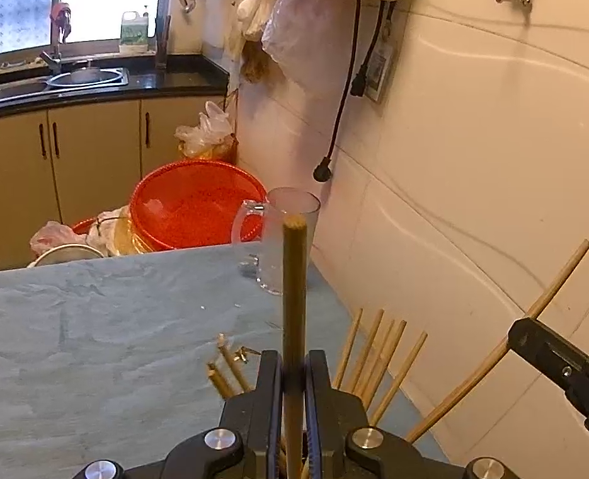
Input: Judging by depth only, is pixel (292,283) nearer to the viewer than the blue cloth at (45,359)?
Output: yes
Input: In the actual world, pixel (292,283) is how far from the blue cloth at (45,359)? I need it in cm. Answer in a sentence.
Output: The direct distance between pixel (292,283) and the blue cloth at (45,359) works out to 47.4 centimetres.
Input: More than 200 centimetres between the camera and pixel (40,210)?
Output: no
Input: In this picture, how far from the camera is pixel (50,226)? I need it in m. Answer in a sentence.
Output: Pixel (50,226) appears at a camera distance of 0.868 metres.
